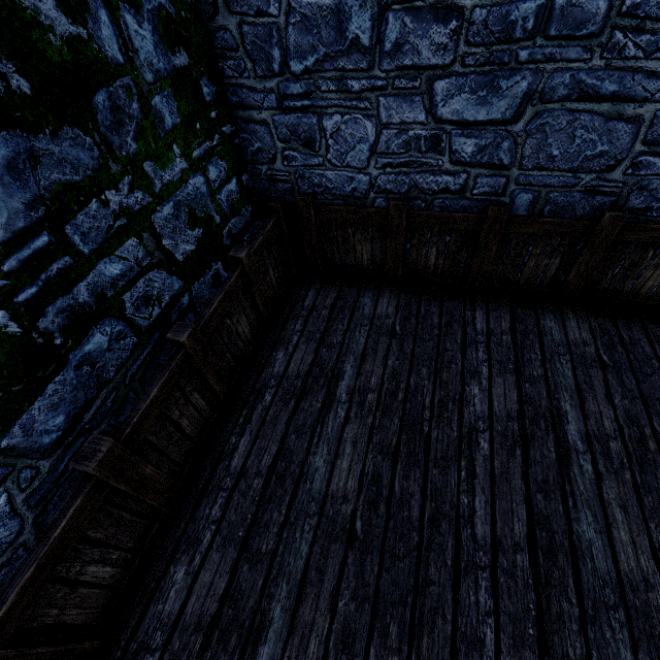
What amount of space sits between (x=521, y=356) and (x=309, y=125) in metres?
3.03

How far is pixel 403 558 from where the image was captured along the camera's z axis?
7.64 ft

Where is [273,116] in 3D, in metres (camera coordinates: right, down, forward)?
(-0.53, -2.00, 3.09)

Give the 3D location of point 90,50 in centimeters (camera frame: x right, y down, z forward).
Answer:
(-136, -158, 187)

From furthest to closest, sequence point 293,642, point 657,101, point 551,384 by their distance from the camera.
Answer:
point 551,384 → point 657,101 → point 293,642

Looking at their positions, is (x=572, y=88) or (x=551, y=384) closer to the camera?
(x=572, y=88)

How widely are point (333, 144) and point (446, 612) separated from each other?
378cm

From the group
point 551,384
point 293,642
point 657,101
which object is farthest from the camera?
point 551,384

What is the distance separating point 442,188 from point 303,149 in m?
1.41

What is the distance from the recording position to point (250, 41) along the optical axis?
2709 millimetres

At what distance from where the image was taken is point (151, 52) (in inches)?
88.1

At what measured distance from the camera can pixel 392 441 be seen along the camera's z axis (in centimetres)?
288

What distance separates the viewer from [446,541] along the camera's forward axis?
93.2 inches

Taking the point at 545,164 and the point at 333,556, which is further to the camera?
the point at 545,164

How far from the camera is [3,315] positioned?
1.66 metres

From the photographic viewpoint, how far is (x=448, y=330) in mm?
3615

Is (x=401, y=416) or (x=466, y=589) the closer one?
(x=466, y=589)

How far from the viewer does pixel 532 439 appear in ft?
9.10

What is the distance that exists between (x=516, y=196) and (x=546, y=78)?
0.89 m

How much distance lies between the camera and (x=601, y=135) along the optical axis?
2543 millimetres

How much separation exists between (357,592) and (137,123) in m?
3.49

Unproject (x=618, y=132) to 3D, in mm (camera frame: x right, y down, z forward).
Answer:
(2185, -1497, 2502)

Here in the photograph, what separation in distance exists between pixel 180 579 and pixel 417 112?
159 inches
